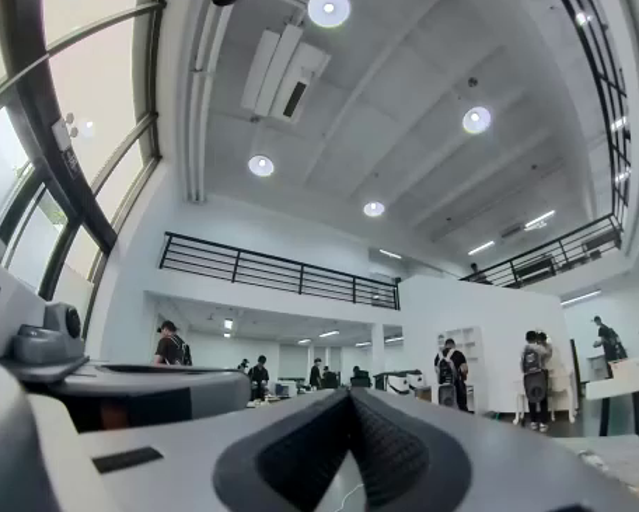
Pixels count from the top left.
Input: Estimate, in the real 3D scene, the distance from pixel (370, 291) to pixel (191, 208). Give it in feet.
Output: 15.6
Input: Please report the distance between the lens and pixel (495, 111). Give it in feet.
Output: 10.0
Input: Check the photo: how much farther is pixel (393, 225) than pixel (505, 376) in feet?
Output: 12.7
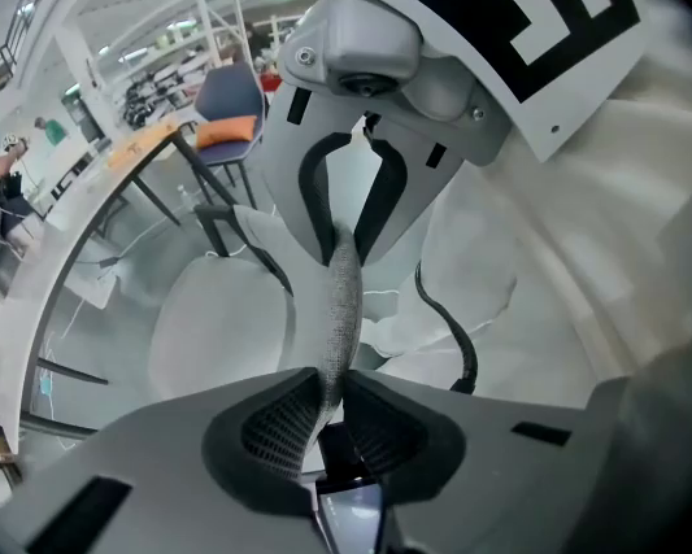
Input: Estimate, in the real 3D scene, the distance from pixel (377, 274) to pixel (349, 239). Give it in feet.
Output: 3.1
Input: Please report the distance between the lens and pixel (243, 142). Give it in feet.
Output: 2.8
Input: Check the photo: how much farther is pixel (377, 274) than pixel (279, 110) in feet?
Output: 3.2
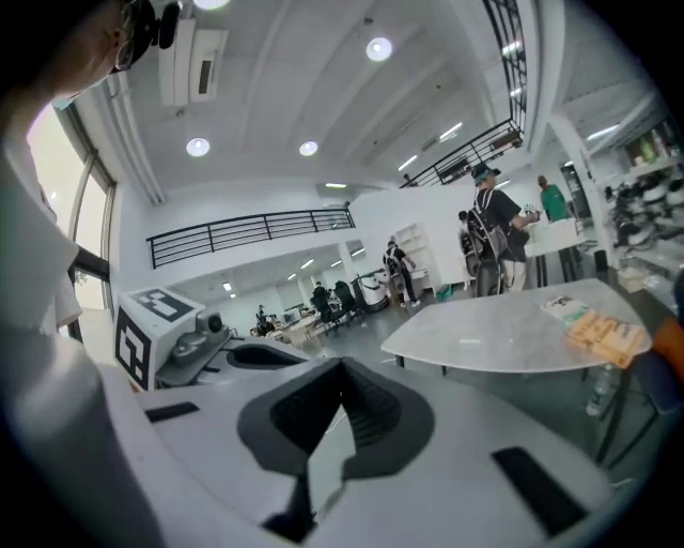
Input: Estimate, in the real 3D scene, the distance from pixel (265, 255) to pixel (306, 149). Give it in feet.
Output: 10.6
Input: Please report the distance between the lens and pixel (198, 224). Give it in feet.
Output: 9.8
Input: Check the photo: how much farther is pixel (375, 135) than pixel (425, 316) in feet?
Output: 11.0
